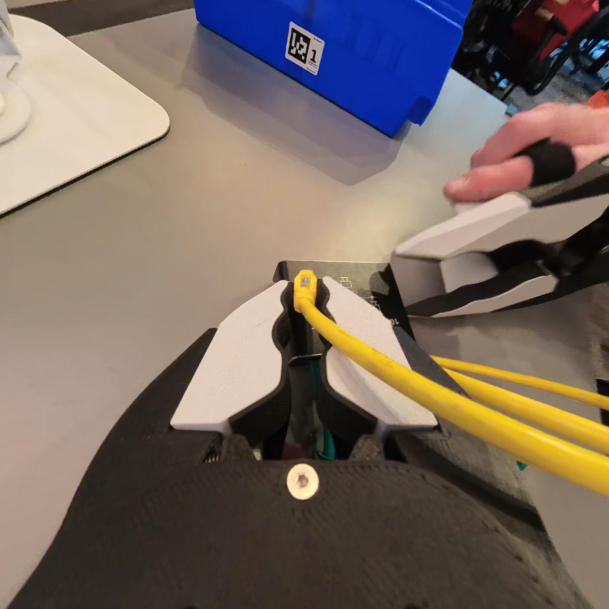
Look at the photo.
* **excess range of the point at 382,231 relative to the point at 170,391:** 6.6 inches
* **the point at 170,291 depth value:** 6.3 inches
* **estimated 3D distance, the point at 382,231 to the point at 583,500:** 9.8 inches
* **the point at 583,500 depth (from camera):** 7.1 inches
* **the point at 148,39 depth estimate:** 10.1 inches
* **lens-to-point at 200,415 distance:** 2.6 inches
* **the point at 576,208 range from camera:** 5.0 inches
